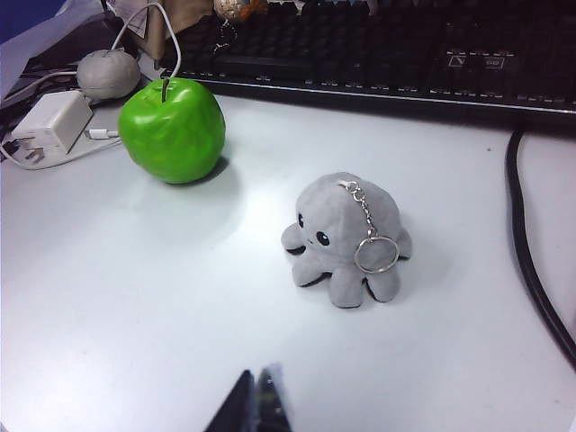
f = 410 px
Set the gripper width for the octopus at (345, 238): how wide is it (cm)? 6.4 centimeters.
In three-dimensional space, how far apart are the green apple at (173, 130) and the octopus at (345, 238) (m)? 0.156 meters.
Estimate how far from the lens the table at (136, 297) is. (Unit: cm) 27.2 centimeters.
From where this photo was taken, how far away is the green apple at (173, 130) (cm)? 29.9 centimeters.
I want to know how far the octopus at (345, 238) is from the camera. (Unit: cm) 22.5 centimeters.
